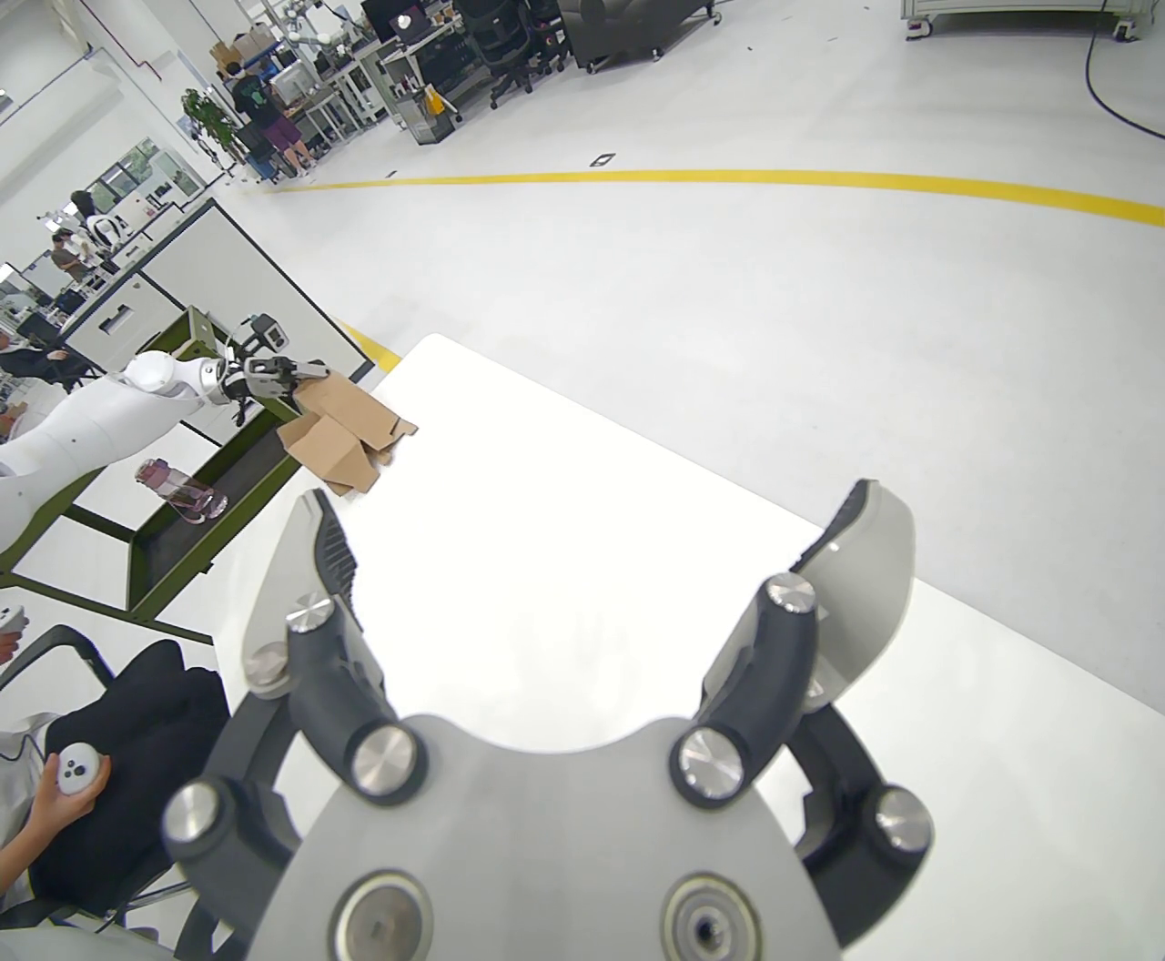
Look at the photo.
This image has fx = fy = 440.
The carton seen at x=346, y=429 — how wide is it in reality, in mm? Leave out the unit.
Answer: 179
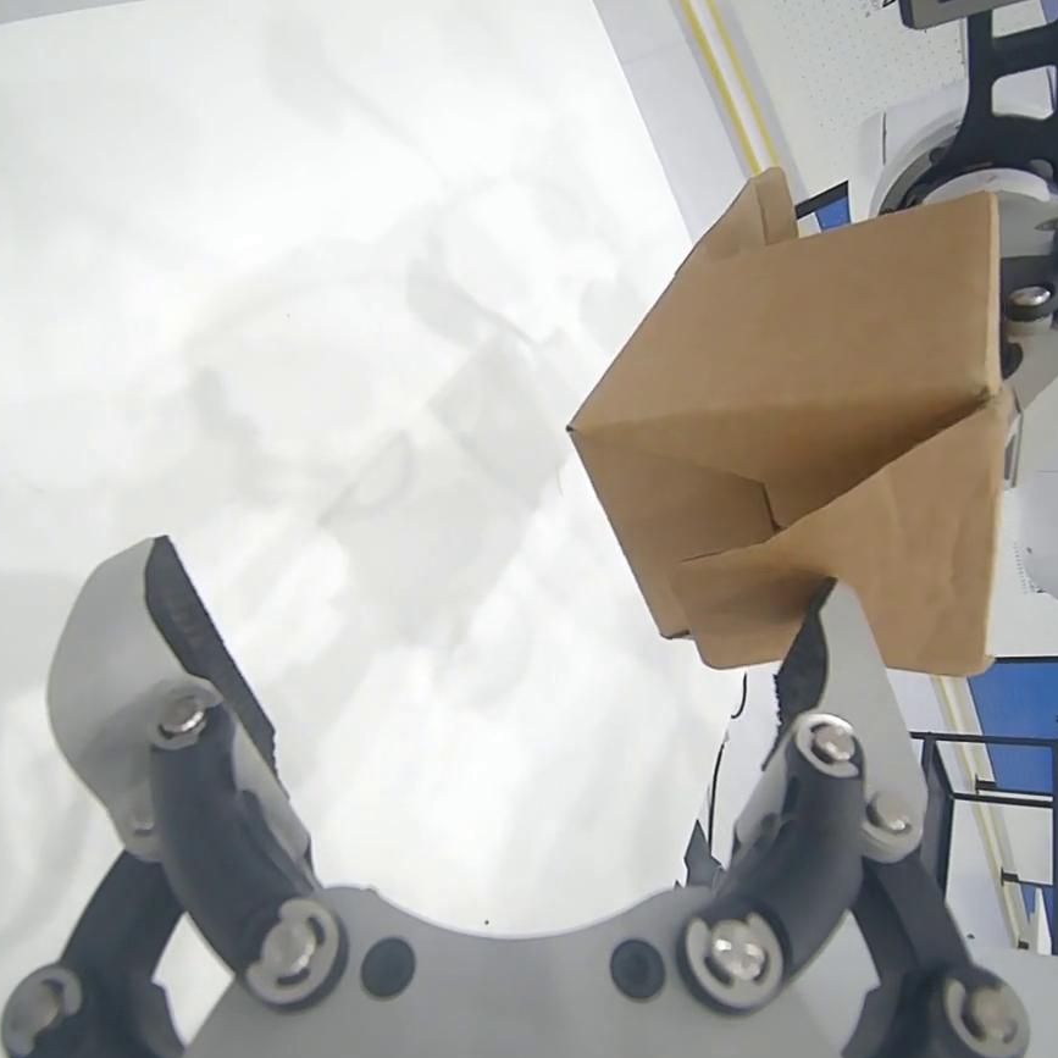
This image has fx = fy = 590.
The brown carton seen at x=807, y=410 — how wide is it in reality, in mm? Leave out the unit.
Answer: 78
